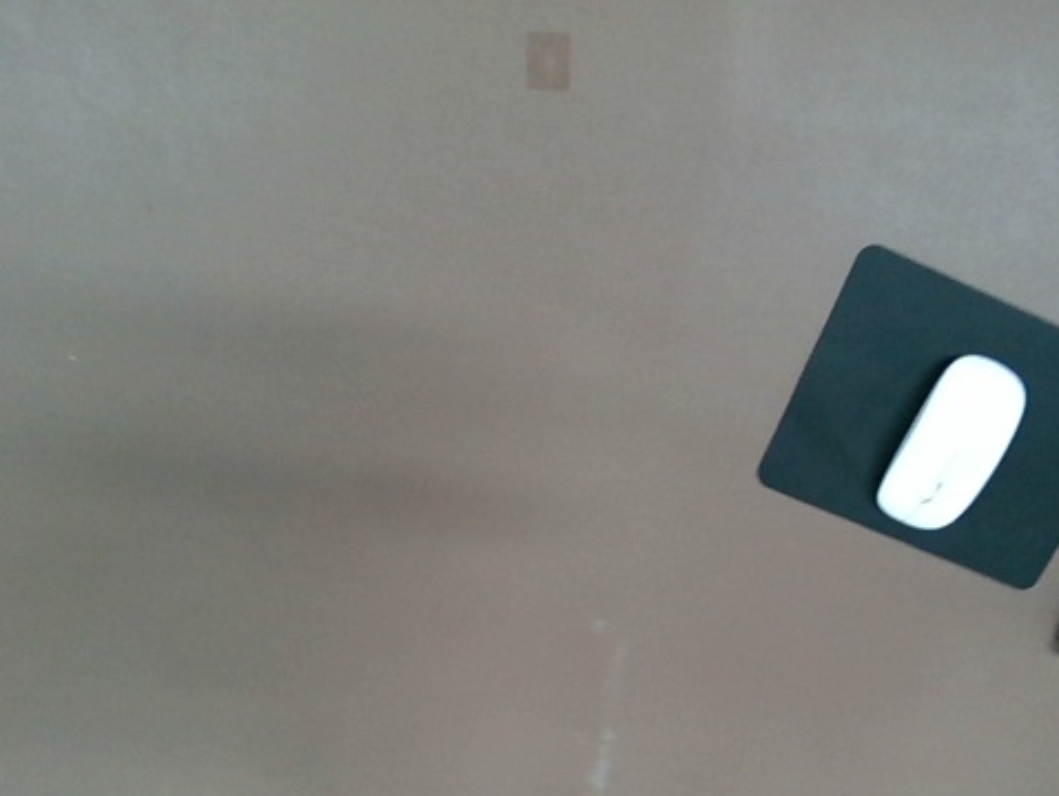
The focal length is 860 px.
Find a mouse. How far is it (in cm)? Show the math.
Pixel: (960, 433)
Opposite edges: (911, 523), (1000, 362)
Apparent size = √((1000 − 911)² + (523 − 362)²) = 184 px
Physical size ≈ 11.2 cm
Depth = focal length × physical size / apparent size = 860 × 11.2 / 184 = 52.3 cm
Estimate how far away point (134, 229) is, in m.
0.514
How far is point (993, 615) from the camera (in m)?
0.587
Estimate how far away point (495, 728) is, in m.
0.620
